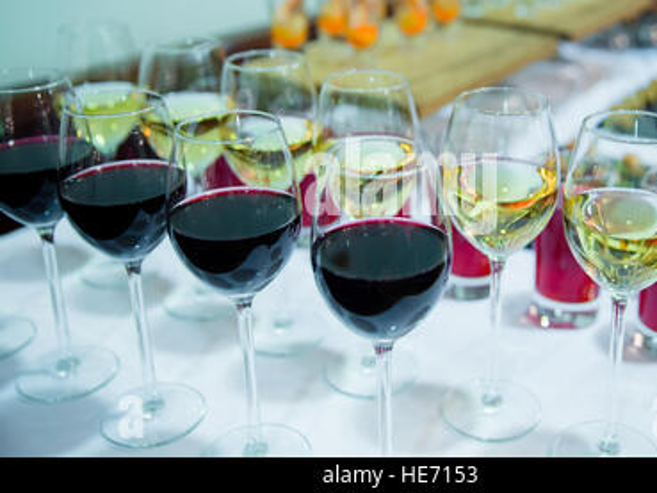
| which nearer the red wine glass located at (127, 237) vs the wooden serving board located at (440, 59) | the red wine glass |
| camera range to the surface at (25, 406) | 77.2 centimetres |
| depth reading for the surface at (365, 301) | 65.6 centimetres |
| the red wine located at (381, 274) camera range | 65.4 centimetres |
| the white wine located at (625, 235) camera depth | 69.6 centimetres |
| distance between the red wine glass located at (127, 237) and the wine glass stem located at (615, 376) | 29.8 centimetres |
| depth of the wine glass stem located at (615, 376) | 72.6 centimetres |
| range the white wine located at (625, 235) to the red wine located at (381, 274) | 14.4 centimetres |
